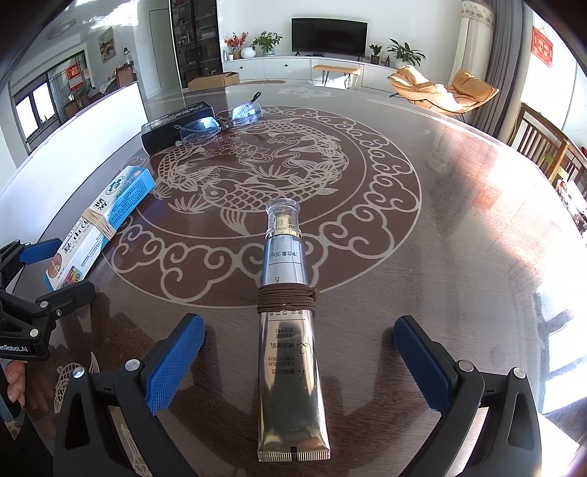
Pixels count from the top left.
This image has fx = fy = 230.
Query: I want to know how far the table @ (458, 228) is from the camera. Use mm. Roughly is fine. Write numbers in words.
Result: one hundred sixty-one millimetres
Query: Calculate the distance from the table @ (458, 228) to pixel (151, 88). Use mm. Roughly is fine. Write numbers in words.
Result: four thousand nine hundred twenty-five millimetres
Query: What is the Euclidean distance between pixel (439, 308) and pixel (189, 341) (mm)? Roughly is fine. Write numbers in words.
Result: one hundred forty-two millimetres
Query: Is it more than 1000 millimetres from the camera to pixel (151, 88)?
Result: yes
